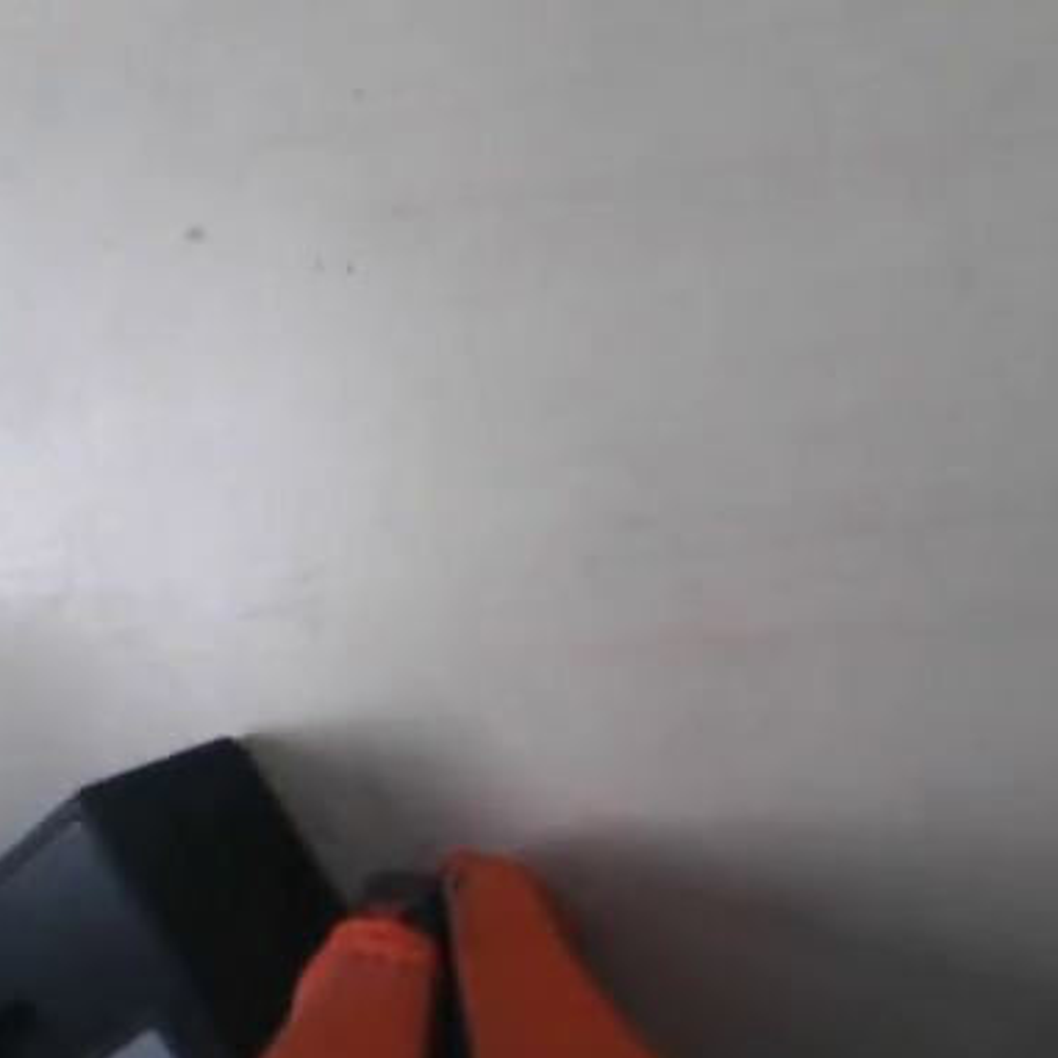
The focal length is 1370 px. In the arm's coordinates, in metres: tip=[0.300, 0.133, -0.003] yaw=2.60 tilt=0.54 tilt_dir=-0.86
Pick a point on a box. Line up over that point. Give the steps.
Box: pixel (65, 1003)
Spot straight below the gripper: (528, 926)
Error right in the image: about -0.029 m
Error up in the image: about -0.001 m
Image right, in the arm's axes = (cos(yaw), sin(yaw)) = (cos(2.60), sin(2.60)) = (-0.857, 0.516)
Image up, in the arm's axes = (-sin(yaw), cos(yaw)) = (-0.516, -0.857)
Move = error right * image right + error up * image up = -0.029 * (-0.857, 0.516) + (-0.001) * (-0.516, -0.857) = (0.025, -0.014) m
New position = tip + move = (0.300, 0.133) + (0.025, -0.014) = (0.325, 0.119) m
Distance to move = sqrt(0.025^2 + (-0.014)^2) = 0.029 m
Lined up before the move (within 0.02 m)? 0.029 >= 0.02, so no
